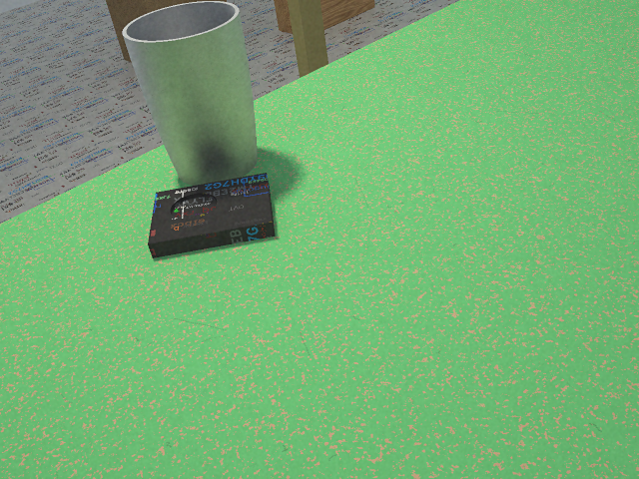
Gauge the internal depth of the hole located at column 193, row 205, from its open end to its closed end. approx. 0.004 m
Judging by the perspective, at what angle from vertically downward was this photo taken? approx. 55 degrees
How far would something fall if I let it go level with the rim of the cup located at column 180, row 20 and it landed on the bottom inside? approx. 0.134 m
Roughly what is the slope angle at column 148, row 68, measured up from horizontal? approx. 88 degrees
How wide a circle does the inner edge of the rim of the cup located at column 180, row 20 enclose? approx. 0.092 m
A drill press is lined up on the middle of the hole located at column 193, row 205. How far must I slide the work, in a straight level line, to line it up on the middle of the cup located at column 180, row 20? approx. 0.092 m
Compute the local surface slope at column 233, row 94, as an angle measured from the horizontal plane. approx. 86 degrees
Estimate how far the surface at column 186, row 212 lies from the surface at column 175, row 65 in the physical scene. approx. 0.119 m
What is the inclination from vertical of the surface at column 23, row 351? approx. 90 degrees
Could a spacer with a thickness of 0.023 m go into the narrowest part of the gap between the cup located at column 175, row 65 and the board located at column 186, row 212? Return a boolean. false
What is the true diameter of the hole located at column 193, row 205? approx. 0.040 m
